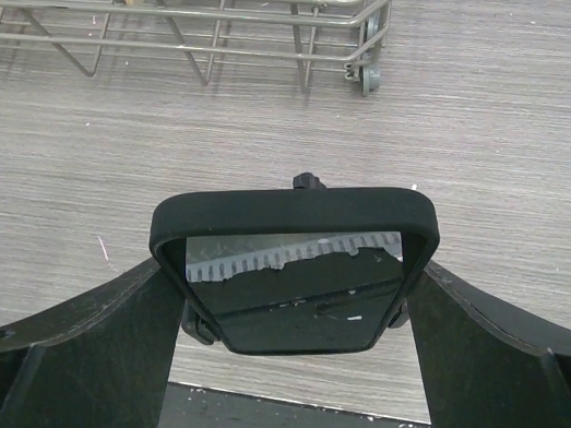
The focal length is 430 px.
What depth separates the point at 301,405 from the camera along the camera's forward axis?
0.33 m

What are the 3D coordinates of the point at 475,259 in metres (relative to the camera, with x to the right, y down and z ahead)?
(0.158, 0.038, 0.348)

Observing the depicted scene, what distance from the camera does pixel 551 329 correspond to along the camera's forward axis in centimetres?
8.1

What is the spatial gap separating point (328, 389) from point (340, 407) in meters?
0.02

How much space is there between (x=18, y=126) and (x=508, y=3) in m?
0.49

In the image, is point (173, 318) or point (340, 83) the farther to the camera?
point (340, 83)

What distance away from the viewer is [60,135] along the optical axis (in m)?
0.42

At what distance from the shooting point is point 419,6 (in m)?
0.41

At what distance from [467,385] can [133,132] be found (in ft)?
1.26

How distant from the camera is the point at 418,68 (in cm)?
39.7

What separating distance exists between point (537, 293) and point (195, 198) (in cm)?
32.9

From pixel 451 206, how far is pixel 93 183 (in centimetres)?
32.3

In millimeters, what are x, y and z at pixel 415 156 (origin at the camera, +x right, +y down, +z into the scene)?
(116, -51, 375)

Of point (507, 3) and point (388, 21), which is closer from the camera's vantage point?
point (388, 21)

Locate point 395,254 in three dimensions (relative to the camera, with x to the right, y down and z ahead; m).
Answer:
(0.031, 0.011, 0.118)

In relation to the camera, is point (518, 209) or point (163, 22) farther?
point (163, 22)

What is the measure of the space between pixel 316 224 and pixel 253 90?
0.33 metres

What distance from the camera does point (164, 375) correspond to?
130mm

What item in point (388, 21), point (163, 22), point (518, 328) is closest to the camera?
point (518, 328)

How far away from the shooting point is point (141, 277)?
0.12m

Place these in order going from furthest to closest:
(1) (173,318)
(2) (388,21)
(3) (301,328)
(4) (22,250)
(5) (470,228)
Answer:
1. (4) (22,250)
2. (5) (470,228)
3. (2) (388,21)
4. (3) (301,328)
5. (1) (173,318)

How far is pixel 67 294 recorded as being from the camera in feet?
1.23

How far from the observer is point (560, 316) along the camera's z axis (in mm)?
330
